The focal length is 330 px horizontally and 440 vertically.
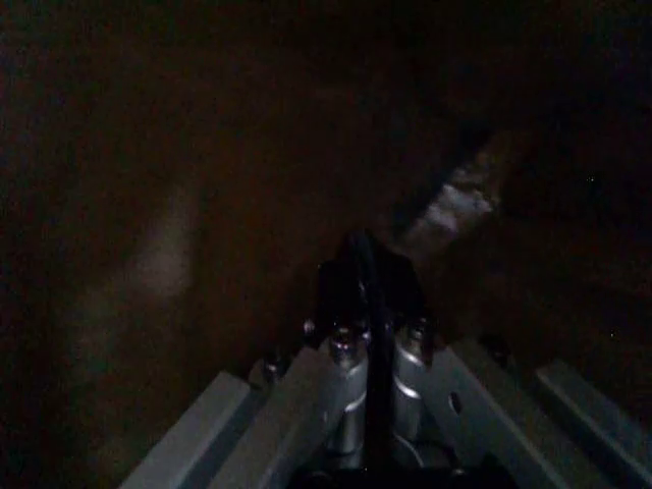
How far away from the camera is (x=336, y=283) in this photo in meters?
0.111
